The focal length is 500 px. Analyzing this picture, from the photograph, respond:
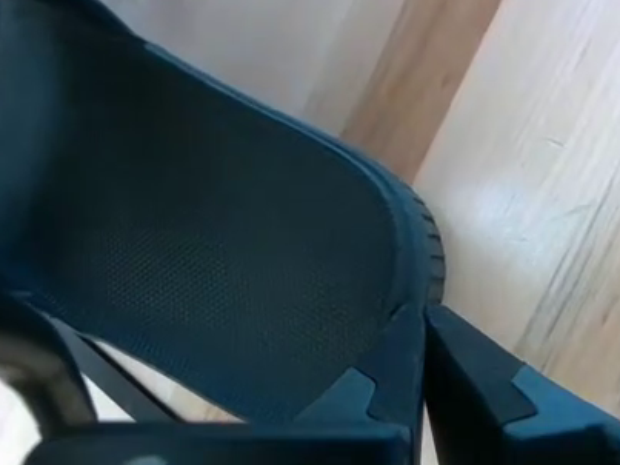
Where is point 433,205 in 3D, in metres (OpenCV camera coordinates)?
(0.033, -0.007, 0.131)

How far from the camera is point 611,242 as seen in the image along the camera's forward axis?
10.7 cm

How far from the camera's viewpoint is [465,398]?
0.226ft

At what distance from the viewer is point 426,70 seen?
136 mm

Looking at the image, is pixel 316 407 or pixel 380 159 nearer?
pixel 316 407

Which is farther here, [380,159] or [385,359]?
[380,159]

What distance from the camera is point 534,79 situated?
12.0 centimetres

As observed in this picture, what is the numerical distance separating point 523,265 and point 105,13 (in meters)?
0.154

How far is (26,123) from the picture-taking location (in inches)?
7.22

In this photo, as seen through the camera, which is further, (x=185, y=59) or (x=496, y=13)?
(x=185, y=59)

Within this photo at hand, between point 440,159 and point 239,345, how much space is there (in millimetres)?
77

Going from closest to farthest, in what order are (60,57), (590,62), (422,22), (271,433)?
(271,433), (590,62), (422,22), (60,57)

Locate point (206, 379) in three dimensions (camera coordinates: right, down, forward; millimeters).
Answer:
(-30, 43, 150)

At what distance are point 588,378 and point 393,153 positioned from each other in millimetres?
76

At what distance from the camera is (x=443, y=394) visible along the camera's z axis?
80mm

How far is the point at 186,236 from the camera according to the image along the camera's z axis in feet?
0.516

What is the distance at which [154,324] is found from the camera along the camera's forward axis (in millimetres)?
159

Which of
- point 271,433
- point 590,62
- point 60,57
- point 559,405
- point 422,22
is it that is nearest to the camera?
point 271,433

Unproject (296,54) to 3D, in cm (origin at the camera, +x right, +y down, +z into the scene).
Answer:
(-0.4, -5.6, 16.0)

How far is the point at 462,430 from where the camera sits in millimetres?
71

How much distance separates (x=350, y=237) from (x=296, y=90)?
0.178ft

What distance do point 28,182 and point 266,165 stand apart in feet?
0.297
